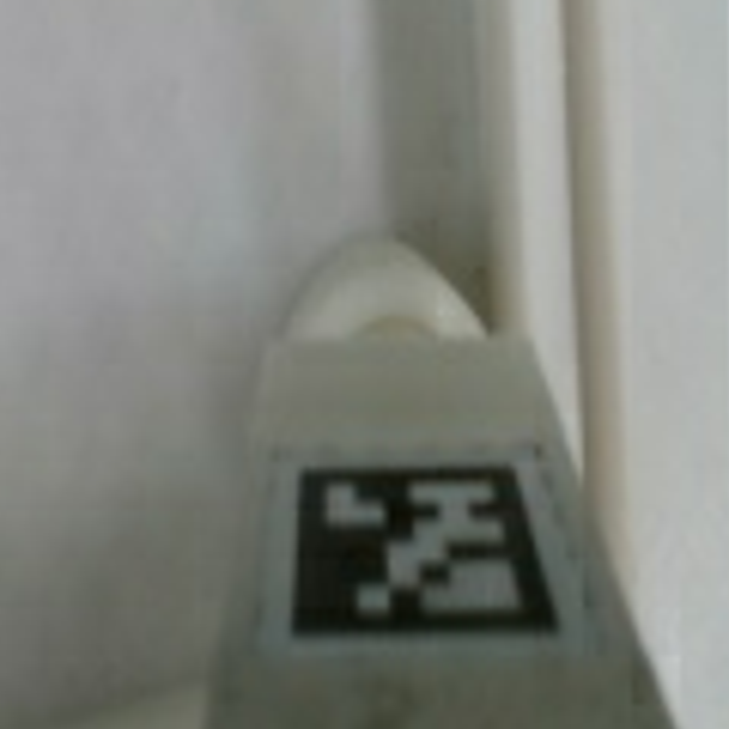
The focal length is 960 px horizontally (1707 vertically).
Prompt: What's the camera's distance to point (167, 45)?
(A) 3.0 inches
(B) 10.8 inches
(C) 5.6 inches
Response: (C)

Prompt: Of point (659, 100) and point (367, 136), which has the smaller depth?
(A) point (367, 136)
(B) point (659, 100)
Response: (B)

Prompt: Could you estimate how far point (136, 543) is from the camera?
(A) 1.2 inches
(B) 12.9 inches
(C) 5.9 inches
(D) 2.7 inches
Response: (C)

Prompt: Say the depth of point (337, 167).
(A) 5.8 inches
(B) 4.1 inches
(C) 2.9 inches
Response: (A)

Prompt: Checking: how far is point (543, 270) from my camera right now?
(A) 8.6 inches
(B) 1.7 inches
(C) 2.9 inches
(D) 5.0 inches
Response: (D)

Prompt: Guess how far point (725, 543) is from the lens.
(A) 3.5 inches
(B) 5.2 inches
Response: (B)

